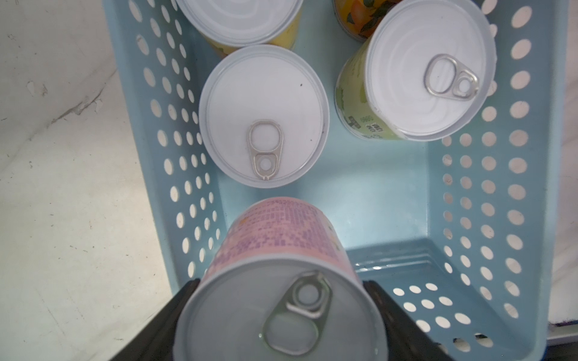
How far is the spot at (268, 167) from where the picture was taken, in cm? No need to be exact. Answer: 12
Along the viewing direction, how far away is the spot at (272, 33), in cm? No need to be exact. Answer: 11
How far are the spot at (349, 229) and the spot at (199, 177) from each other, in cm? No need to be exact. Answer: 14
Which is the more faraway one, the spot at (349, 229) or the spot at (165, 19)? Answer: spot at (349, 229)
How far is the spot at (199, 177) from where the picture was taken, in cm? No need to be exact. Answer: 15
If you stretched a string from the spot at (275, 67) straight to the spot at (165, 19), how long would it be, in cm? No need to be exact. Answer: 8
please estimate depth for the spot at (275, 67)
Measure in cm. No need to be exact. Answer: 11
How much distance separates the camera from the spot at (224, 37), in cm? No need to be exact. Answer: 11
